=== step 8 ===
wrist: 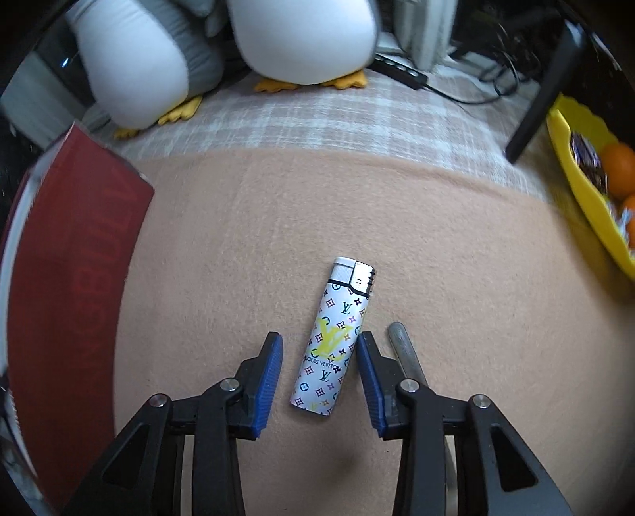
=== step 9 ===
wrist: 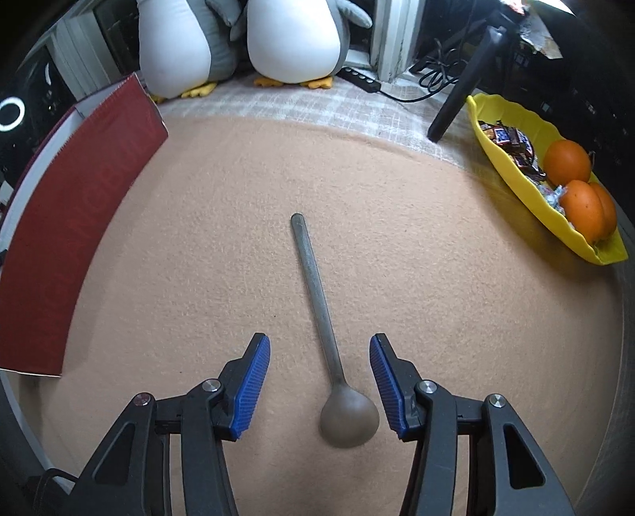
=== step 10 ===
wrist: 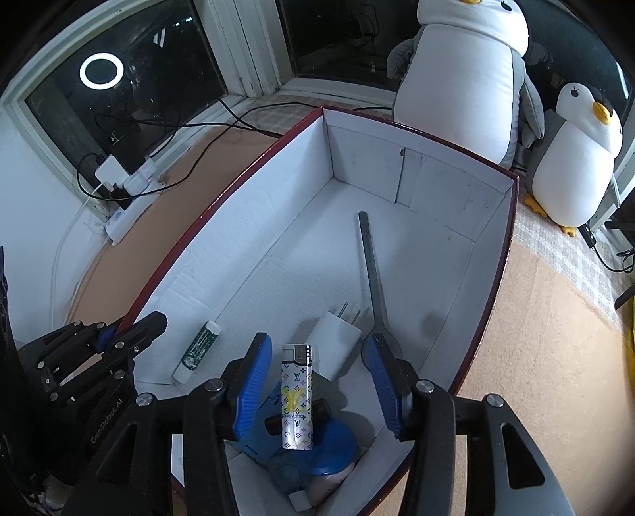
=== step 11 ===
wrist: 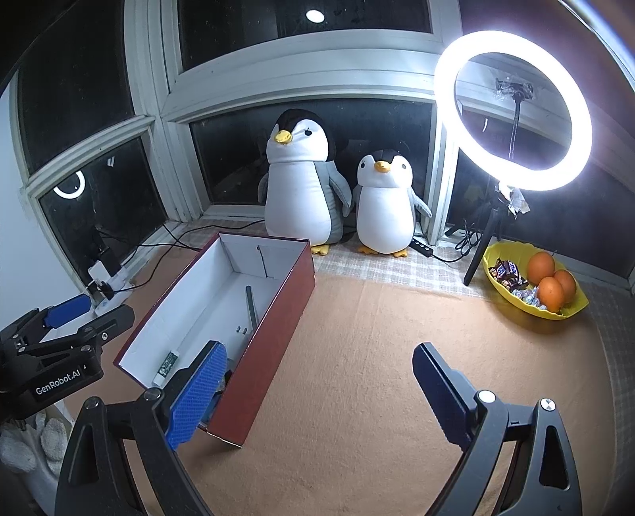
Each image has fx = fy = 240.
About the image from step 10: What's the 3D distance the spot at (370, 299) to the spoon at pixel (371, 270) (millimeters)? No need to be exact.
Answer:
29 mm
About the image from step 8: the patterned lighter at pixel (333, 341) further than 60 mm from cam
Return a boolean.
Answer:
true
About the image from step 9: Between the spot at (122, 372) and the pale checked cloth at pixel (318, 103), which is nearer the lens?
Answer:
the spot at (122, 372)
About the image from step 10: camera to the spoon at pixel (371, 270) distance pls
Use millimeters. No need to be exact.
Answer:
229 mm
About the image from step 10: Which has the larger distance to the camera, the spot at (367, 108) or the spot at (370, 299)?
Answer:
the spot at (367, 108)
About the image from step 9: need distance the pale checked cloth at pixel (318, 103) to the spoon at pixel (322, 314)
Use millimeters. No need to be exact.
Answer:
232 mm
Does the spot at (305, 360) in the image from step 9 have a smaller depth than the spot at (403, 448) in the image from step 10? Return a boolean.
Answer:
false
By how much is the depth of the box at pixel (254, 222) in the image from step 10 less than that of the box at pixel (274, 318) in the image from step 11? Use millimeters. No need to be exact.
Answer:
99 mm
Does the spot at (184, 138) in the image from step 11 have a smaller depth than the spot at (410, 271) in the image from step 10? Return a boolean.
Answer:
false
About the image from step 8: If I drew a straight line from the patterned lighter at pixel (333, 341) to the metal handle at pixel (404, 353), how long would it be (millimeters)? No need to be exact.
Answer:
39 mm
